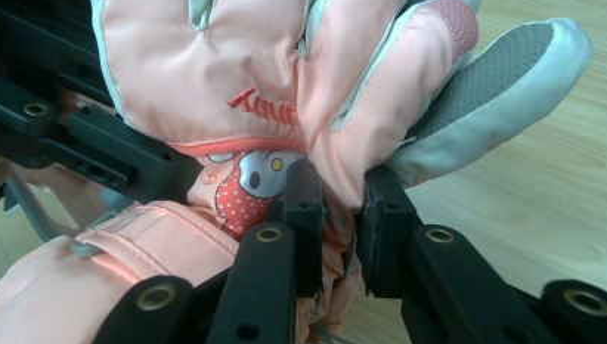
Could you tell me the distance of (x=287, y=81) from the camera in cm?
9.0

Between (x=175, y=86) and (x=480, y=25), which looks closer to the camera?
(x=175, y=86)

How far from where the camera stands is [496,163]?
24.1cm

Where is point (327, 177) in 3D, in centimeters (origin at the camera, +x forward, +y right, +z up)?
(9.4, 0.7, -0.2)

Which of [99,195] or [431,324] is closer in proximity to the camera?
[431,324]

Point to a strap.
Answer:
(130, 244)

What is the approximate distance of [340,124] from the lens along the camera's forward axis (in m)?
0.091

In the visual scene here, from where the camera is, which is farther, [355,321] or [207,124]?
[355,321]

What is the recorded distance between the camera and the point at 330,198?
0.094 metres

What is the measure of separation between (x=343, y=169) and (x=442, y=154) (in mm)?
28

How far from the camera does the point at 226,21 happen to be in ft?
0.265

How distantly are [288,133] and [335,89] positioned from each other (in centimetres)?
2.0

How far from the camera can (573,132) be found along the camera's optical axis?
0.771 ft

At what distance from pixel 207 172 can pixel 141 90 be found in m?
0.029

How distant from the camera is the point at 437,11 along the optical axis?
81 millimetres

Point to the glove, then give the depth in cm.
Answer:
(235,61), 8.3 cm

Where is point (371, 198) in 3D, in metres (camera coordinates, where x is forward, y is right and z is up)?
(0.083, 0.018, -0.007)

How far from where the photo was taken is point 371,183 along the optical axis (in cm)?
8.5

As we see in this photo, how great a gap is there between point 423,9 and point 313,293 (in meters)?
0.076
